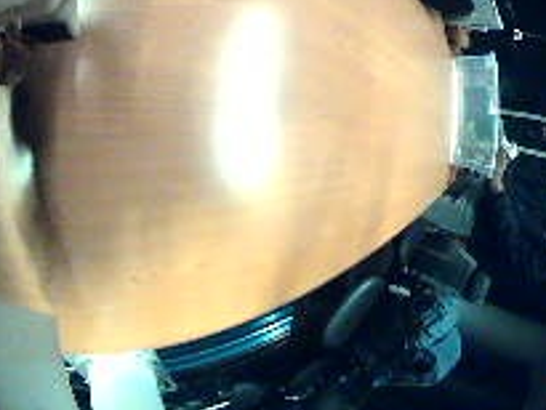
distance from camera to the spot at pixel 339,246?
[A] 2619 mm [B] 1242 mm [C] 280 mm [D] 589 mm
[C] 280 mm
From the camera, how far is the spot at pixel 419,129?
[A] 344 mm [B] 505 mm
[A] 344 mm
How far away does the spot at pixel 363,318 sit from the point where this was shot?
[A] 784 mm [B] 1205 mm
[B] 1205 mm
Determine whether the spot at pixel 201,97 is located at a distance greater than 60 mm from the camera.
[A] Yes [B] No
[A] Yes
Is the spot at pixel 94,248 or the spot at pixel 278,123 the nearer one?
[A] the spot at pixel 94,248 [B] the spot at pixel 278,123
[A] the spot at pixel 94,248
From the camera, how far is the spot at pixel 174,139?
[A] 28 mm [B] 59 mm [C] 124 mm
[C] 124 mm
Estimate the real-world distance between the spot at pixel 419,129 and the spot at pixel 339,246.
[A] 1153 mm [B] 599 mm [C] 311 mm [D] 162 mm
[C] 311 mm
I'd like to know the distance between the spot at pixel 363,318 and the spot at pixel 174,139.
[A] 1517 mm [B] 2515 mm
[A] 1517 mm
